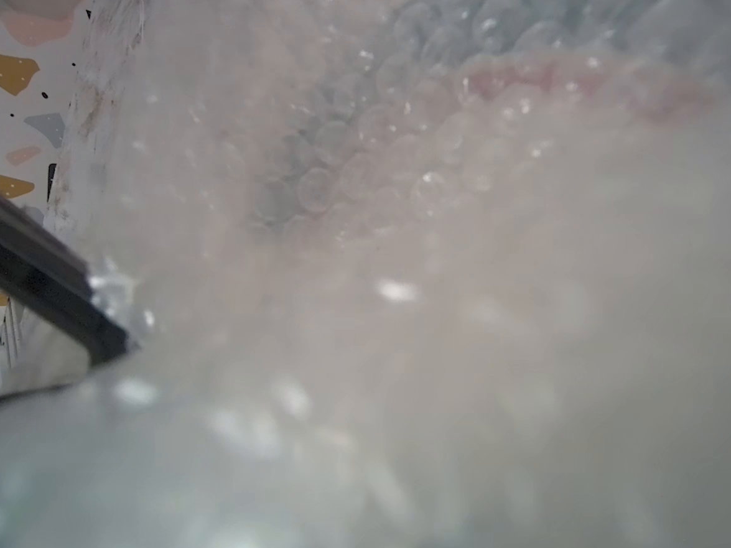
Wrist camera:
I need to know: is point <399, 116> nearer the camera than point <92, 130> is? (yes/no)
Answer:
yes
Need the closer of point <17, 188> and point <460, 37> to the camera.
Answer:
It's point <460, 37>.
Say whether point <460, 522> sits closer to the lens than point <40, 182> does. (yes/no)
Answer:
yes
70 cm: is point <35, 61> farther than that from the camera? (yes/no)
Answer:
no
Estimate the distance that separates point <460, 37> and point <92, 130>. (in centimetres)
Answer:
Looks like 37.8 cm.
